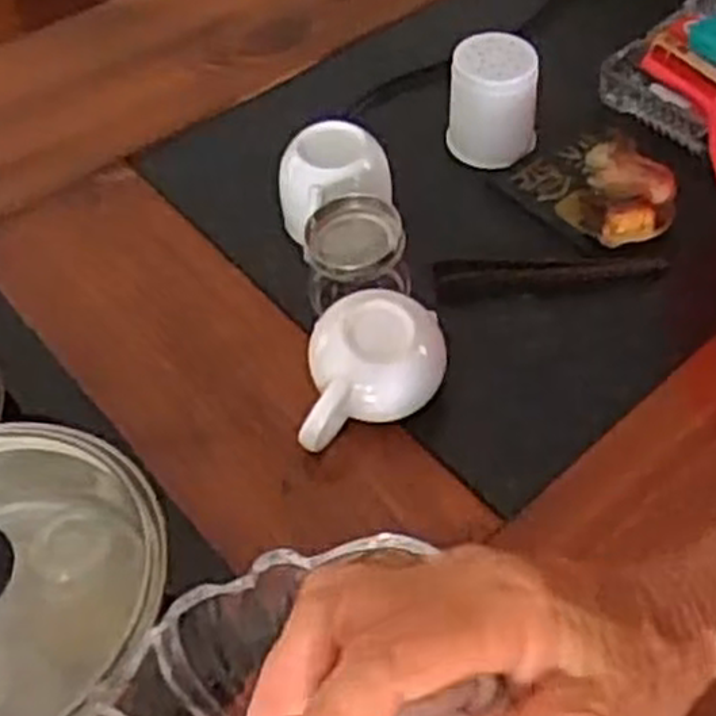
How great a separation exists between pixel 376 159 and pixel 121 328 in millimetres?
193

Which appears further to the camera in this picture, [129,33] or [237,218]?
[129,33]

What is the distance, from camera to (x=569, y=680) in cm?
27.5

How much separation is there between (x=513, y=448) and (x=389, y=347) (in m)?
0.10

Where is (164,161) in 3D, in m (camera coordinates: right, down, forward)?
(-0.138, -0.142, 0.734)

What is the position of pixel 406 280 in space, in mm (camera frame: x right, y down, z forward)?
(32, -50, 654)

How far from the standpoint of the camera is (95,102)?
2.572 ft

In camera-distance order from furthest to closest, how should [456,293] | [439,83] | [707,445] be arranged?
[439,83], [456,293], [707,445]

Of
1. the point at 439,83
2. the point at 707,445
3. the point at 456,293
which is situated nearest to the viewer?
the point at 707,445

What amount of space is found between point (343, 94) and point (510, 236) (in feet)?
0.68

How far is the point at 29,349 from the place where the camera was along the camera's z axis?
27.62 inches

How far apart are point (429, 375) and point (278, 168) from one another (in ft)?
0.70

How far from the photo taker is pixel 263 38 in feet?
2.70

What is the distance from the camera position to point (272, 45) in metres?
0.82

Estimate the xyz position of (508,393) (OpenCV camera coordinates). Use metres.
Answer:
(0.093, 0.021, 0.620)

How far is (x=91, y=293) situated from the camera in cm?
66.7

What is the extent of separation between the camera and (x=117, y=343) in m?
0.65

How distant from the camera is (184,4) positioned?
2.838 feet

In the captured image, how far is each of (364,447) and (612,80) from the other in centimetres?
37.3

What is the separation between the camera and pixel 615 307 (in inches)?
25.89

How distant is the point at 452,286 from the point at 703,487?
197mm

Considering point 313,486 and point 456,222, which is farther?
point 456,222

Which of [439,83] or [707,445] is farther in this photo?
[439,83]
